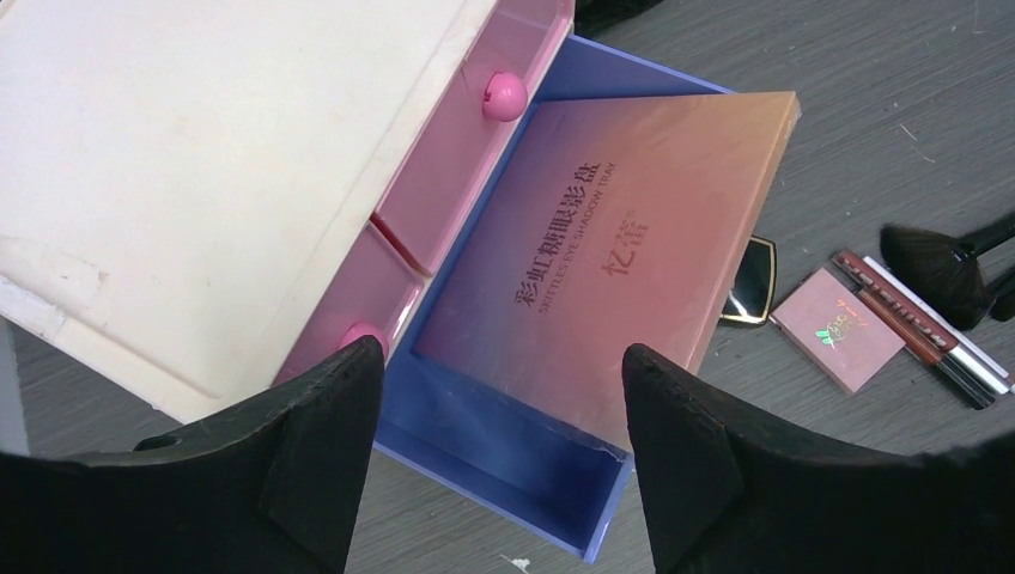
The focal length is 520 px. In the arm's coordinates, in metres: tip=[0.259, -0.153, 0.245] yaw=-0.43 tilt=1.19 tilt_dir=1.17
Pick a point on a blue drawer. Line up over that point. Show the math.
Blue drawer: pixel (509, 457)
Going straight down, the gripper lands at: (516, 391)
Error right in the image ~ -0.008 m
Error up in the image ~ -0.029 m
Image right, in the arm's axes = (cos(yaw), sin(yaw)) = (cos(-0.43), sin(-0.43)) = (0.909, -0.417)
Image up, in the arm's axes = (-sin(yaw), cos(yaw)) = (0.417, 0.909)
Move = error right * image right + error up * image up = -0.008 * (0.909, -0.417) + (-0.029) * (0.417, 0.909) = (-0.019, -0.023) m
Target = tip + move = (0.259, -0.153) + (-0.019, -0.023) = (0.240, -0.176) m
Distance to move = sqrt((-0.019)**2 + (-0.023)**2) = 0.030 m
Already lined up (within 0.02 m)? 0.030 >= 0.02, so no
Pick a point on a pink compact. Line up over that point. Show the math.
Pink compact: pixel (822, 317)
Going straight down, the gripper lands at: (516, 391)
Error right in the image ~ 0.207 m
Error up in the image ~ 0.063 m
Image right, in the arm's axes = (cos(yaw), sin(yaw)) = (cos(-0.43), sin(-0.43)) = (0.909, -0.417)
Image up, in the arm's axes = (-sin(yaw), cos(yaw)) = (0.417, 0.909)
Move = error right * image right + error up * image up = 0.207 * (0.909, -0.417) + 0.063 * (0.417, 0.909) = (0.214, -0.029) m
Target = tip + move = (0.259, -0.153) + (0.214, -0.029) = (0.473, -0.182) m
Distance to move = sqrt(0.214**2 + (-0.029)**2) = 0.216 m
Already lined up (within 0.02 m)? 0.216 >= 0.02, so no
